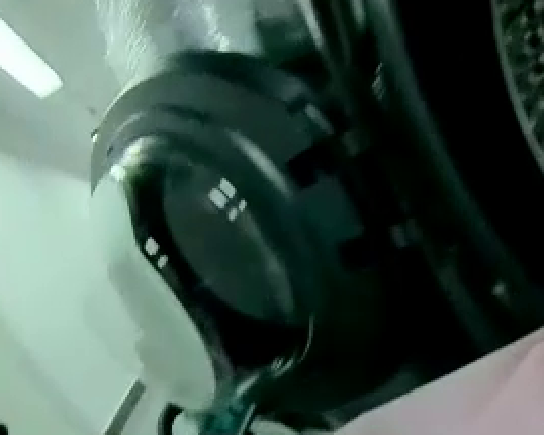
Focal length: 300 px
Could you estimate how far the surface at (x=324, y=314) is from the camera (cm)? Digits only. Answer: 28.2
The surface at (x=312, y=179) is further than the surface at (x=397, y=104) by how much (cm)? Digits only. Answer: 4.5
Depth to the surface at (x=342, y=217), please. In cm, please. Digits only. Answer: 24.2
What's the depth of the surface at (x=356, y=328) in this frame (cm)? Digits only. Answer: 27.4
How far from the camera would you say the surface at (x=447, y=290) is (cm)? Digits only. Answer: 23.0
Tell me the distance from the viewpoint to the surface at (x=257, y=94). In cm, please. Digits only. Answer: 25.5
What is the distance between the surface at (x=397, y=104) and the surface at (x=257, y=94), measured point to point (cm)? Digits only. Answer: 10.7
